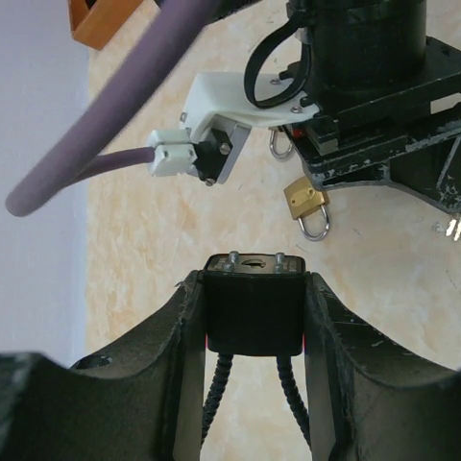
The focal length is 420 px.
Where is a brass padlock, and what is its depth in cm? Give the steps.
Position in the image: (308, 201)
Edges: (300, 179), (320, 239)
Apparent size = sqrt((320 - 300)**2 + (239 - 179)**2) = 63 px
Actual size ~ 5.6 cm
Depth = focal length * actual size / apparent size = 420 * 5.6 / 63 = 37.3 cm
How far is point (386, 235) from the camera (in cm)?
32.7
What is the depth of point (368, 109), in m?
0.190
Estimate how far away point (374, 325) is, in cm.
32.9
